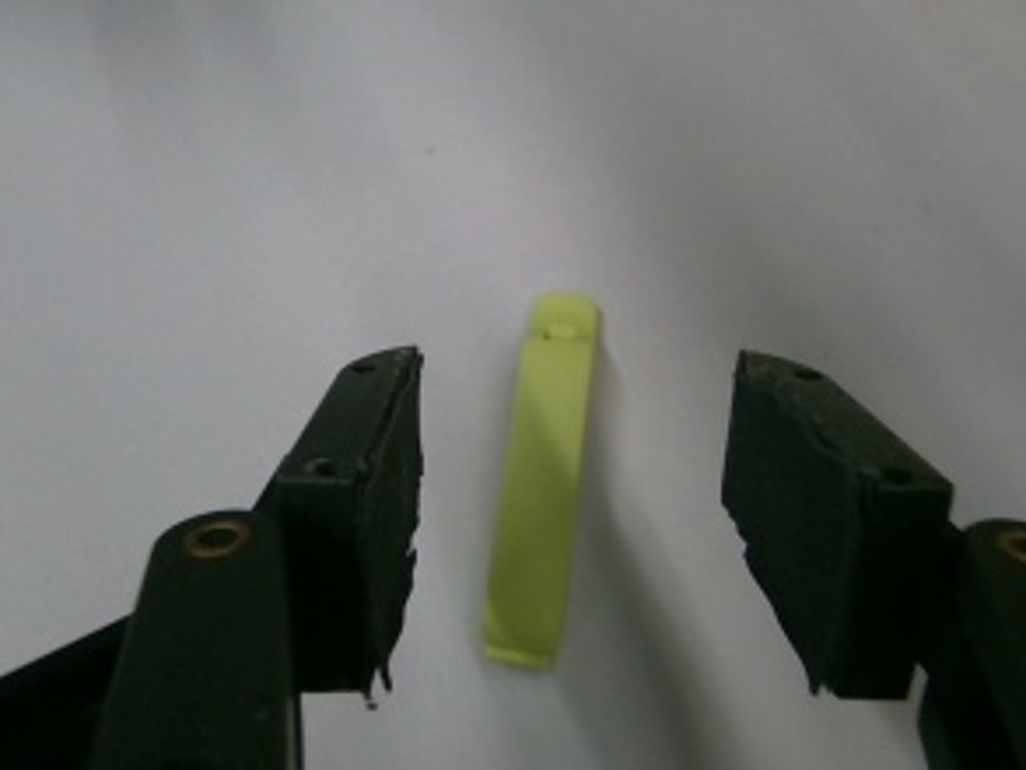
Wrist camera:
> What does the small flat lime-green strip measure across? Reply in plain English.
Approximately 1.3 cm.
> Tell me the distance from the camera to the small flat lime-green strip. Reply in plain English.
Approximately 13.1 cm.
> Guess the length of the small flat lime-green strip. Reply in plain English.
close to 6.7 cm
